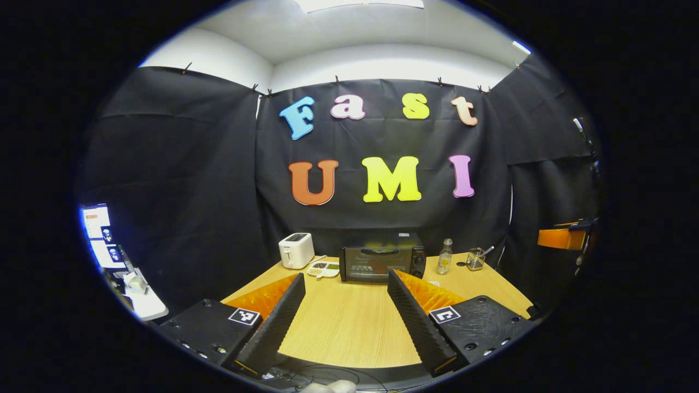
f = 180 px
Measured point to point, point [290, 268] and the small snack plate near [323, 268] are 17.0 centimetres apart.
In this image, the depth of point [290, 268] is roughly 75.8 centimetres.
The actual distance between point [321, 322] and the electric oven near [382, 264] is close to 32.4 centimetres.
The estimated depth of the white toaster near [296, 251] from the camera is 74.3 centimetres.
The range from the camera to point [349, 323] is 38.9 centimetres.
